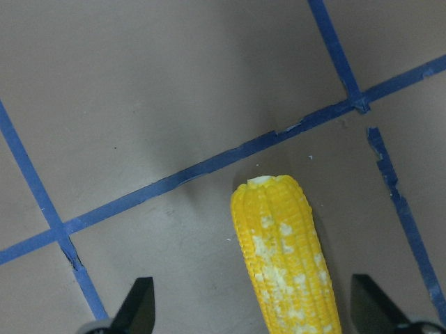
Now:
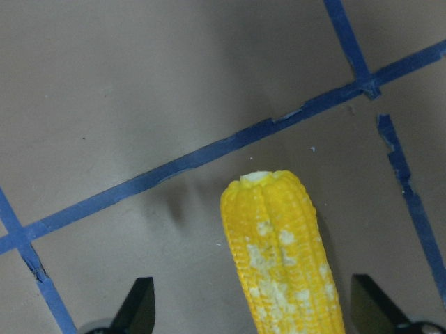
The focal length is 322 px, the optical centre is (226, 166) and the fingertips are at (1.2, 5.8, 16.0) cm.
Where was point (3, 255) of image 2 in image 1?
[45, 246]
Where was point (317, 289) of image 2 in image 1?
[312, 274]
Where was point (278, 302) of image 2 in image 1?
[279, 285]
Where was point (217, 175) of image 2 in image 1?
[229, 179]
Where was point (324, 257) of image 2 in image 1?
[318, 248]
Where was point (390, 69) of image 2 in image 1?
[378, 88]
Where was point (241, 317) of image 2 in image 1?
[248, 304]
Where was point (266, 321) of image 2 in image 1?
[269, 302]
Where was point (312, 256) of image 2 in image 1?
[308, 246]
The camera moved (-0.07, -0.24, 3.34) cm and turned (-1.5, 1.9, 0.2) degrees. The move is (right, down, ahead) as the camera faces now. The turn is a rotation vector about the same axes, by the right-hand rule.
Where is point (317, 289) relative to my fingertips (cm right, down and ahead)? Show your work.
Same point in image 1: (312, 274)
Lens distortion: small
With the camera's turn undone = (312, 274) rotated by (1.5, -1.9, -0.2) degrees = (300, 264)
Disparity in y = 264 - 289 = -25 px
Pixels from centre = 264 - 166 = 98 px
Depth = (focal length * move down - pixels from centre * move ahead) / disparity = (322 * (-0.24) - 98 * 3.34) / (-25) = (-77.28 - 327.32) / (-25) = -404.6 / (-25) = 16.2 cm
Right of the camera = (x - centre x) * depth / focal length = (317 - 226) * 16.2 / 322 = 4.6 cm
Down from the camera = (y - centre y) * depth / focal length = (289 - 166) * 16.2 / 322 = 6.2 cm
From the fingertips = (right, down, depth) - fingertips = (4.6, 6.2, 16.2) - (1.2, 5.8, 16.0) = (3.4, 0.4, 0.2) cm
Between the fingers? maybe
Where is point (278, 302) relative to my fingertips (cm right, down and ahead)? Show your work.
Same point in image 1: (279, 285)
Lens distortion: small
With the camera's turn undone = (279, 285) rotated by (1.5, -1.9, -0.2) degrees = (268, 275)
Disparity in y = 275 - 302 = -27 px
Pixels from centre = 275 - 166 = 109 px
Depth = (focal length * move down - pixels from centre * move ahead) / disparity = (322 * (-0.24) - 109 * 3.34) / (-27) = (-77.28 - 364.06) / (-27) = -441.34 / (-27) = 16.3 cm
Right of the camera = (x - centre x) * depth / focal length = (278 - 226) * 16.3 / 322 = 2.6 cm
Down from the camera = (y - centre y) * depth / focal length = (302 - 166) * 16.3 / 322 = 6.9 cm
From the fingertips = (right, down, depth) - fingertips = (2.6, 6.9, 16.3) - (1.2, 5.8, 16.0) = (1.4, 1.1, 0.3) cm
Between the fingers? maybe
